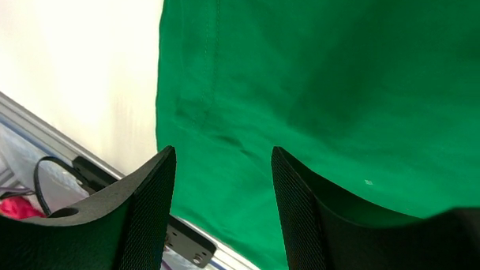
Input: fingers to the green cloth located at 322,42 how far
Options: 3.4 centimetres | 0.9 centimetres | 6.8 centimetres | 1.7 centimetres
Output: 6.8 centimetres
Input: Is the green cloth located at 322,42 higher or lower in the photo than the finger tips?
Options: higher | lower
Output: higher
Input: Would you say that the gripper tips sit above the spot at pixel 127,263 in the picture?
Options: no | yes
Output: yes
